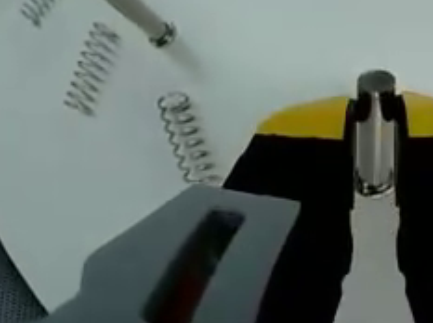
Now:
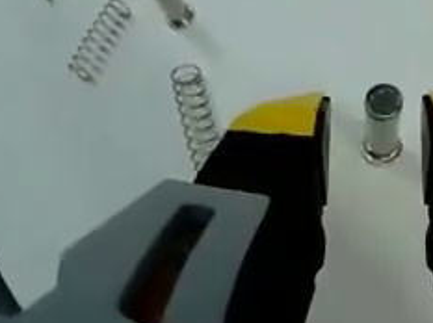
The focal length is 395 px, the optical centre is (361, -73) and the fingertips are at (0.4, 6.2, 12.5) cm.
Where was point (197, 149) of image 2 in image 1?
[194, 178]
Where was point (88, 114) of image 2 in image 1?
[89, 146]
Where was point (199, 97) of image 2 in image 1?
[189, 124]
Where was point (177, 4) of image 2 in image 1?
[156, 24]
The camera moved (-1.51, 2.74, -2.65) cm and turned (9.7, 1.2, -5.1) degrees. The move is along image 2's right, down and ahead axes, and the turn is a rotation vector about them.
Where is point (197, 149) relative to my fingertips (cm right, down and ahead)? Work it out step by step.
Same point in image 1: (194, 178)
Lens distortion: too large to triangulate
Estimated depth ~ 14.4 cm
Right of the camera ~ -7.3 cm
Down from the camera ~ 9.9 cm
From the fingertips = (right, down, depth) - fingertips = (-7.3, 9.9, 14.4) - (0.4, 6.2, 12.5) = (-7.7, 3.7, 1.9) cm
Between the fingers? no
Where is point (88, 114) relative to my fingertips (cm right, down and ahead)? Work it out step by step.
Same point in image 1: (89, 146)
Lens distortion: too large to triangulate
Estimated depth ~ 14.9 cm
Right of the camera ~ -14.0 cm
Down from the camera ~ 9.6 cm
From the fingertips = (right, down, depth) - fingertips = (-14.0, 9.6, 14.9) - (0.4, 6.2, 12.5) = (-14.4, 3.4, 2.4) cm
Between the fingers? no
